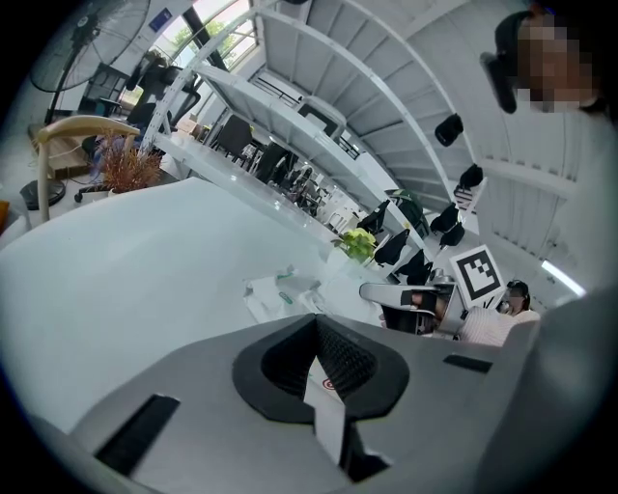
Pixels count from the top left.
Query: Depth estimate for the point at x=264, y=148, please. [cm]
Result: about 184.9 centimeters
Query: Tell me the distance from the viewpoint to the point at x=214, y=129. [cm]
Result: about 80.8 centimeters
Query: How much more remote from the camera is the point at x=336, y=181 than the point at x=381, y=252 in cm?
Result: about 30.7 centimeters
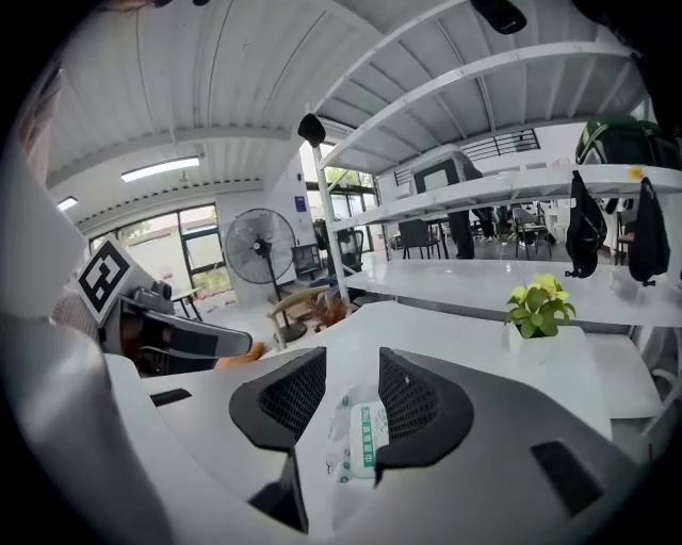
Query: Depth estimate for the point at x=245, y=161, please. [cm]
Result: about 246.5 centimeters
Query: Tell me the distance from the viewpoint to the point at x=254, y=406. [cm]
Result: about 4.5 centimeters
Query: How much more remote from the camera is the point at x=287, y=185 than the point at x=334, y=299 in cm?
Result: about 306.9 centimeters
